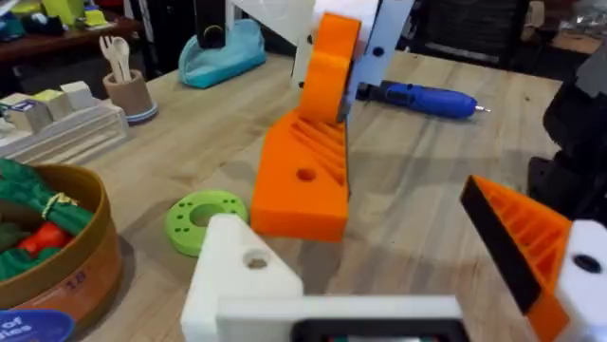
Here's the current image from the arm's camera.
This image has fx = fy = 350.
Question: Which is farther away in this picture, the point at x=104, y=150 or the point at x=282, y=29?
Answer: The point at x=104, y=150.

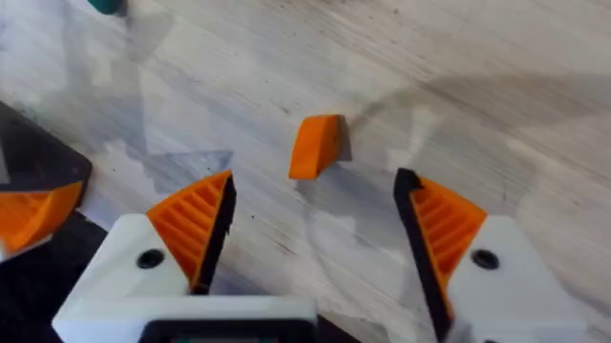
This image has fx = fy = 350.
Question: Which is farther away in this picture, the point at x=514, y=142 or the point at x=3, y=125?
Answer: The point at x=3, y=125.

